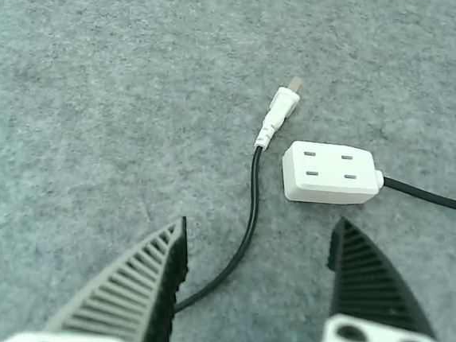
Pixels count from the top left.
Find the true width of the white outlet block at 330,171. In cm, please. 3.1 centimeters
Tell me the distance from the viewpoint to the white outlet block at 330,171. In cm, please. 18.6 centimeters
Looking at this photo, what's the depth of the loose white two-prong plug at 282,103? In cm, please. 20.9 centimeters
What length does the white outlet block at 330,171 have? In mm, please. 56 millimeters
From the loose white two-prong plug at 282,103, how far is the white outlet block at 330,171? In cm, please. 5.0 centimeters
